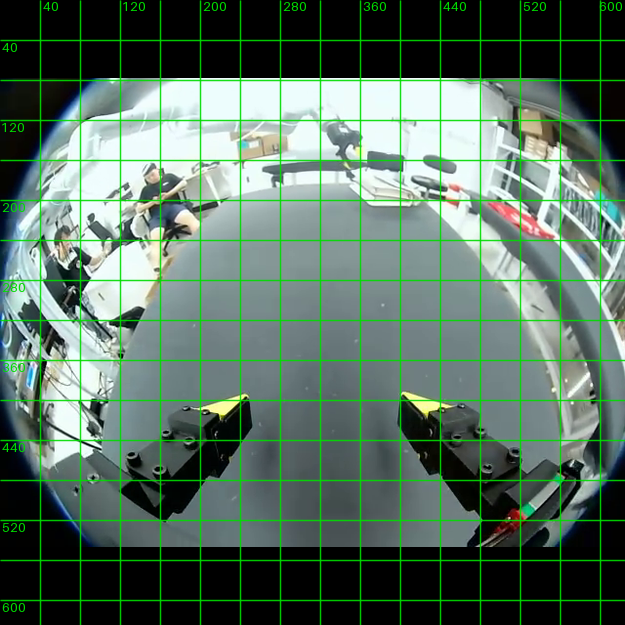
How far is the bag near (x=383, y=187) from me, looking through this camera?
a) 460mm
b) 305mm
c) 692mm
a)
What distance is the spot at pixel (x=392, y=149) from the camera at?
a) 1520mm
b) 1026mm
a)
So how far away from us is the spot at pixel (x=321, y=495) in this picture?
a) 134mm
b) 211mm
a)
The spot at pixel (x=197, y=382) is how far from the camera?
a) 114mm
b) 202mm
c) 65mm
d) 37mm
b)
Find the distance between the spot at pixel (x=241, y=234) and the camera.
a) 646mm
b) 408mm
b)
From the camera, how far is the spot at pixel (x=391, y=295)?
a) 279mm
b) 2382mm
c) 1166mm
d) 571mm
a)
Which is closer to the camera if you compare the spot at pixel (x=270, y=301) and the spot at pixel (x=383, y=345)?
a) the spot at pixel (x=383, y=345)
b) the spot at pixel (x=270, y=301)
a)
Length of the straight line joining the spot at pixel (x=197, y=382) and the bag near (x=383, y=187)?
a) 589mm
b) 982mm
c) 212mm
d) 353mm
a)
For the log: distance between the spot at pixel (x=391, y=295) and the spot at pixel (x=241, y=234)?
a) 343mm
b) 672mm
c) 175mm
a)
